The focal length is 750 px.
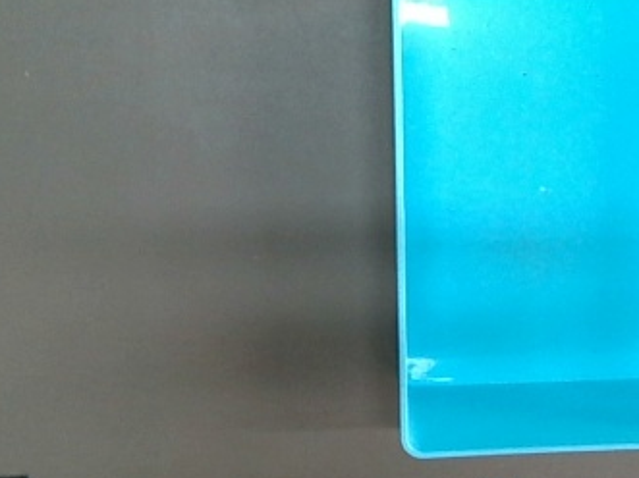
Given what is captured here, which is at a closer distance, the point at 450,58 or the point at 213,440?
the point at 450,58

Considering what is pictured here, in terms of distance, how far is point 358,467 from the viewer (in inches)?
23.33

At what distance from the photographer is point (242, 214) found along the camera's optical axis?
22.02 inches

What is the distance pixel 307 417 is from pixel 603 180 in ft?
0.94

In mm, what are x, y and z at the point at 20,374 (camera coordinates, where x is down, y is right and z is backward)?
(107, -235, -582)

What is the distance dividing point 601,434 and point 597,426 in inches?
0.40

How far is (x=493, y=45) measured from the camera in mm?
537

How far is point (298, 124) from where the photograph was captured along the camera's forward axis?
54.7cm

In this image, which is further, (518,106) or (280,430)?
(280,430)

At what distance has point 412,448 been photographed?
1.543ft

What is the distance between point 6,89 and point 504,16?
367 mm

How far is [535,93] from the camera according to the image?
54.2cm

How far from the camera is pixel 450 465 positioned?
0.59 meters

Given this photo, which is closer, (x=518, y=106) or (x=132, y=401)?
(x=518, y=106)

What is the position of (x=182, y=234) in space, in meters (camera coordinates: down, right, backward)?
(-0.004, -0.103, -0.562)

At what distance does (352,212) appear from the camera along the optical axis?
558 millimetres

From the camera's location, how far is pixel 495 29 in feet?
1.75

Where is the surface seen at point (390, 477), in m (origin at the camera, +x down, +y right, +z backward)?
(0.189, 0.056, -0.594)

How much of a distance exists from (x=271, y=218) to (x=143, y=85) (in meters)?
0.14

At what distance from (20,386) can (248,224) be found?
22.3 cm

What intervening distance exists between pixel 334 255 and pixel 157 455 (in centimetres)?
21.5
